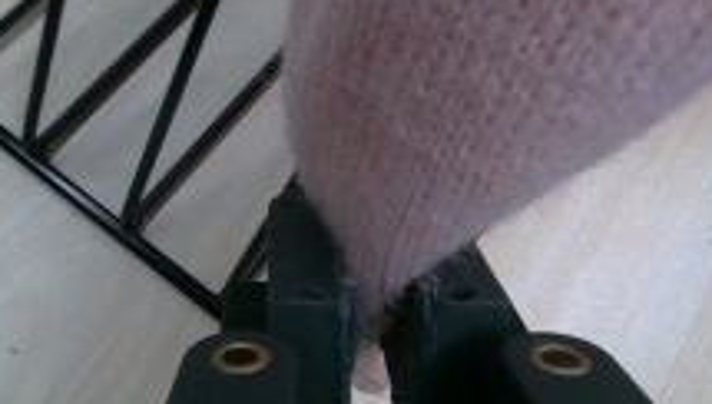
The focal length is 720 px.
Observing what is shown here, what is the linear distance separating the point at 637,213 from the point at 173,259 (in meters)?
0.133

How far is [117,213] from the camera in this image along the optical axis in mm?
183

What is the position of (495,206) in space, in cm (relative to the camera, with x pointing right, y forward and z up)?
(1.5, 7.8, -0.1)

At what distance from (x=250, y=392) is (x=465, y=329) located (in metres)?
0.026

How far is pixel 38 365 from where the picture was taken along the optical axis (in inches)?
6.60

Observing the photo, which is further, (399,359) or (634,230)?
(634,230)

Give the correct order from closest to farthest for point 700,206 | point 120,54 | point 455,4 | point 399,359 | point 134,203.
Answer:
point 455,4 → point 399,359 → point 134,203 → point 120,54 → point 700,206

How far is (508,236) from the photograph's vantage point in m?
0.205

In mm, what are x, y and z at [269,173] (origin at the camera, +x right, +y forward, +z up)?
(-24, 196, 8)

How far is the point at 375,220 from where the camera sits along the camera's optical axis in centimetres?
8.5

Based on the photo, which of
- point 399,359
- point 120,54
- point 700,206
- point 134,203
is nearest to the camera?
point 399,359

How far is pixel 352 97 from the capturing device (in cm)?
7.8

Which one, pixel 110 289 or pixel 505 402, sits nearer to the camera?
pixel 505 402

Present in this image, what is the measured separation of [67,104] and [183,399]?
0.480 feet

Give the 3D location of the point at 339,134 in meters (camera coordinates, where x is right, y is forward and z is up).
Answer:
(-0.002, 0.082, 0.008)

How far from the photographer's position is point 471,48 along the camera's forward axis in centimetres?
6.7

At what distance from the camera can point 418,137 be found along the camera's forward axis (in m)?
0.075

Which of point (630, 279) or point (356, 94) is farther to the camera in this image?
point (630, 279)

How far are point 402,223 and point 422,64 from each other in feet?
0.066

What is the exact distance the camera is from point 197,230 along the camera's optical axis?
18.6cm

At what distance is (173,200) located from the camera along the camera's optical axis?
0.616 feet

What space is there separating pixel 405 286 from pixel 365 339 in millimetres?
14

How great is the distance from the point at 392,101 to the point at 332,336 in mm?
27
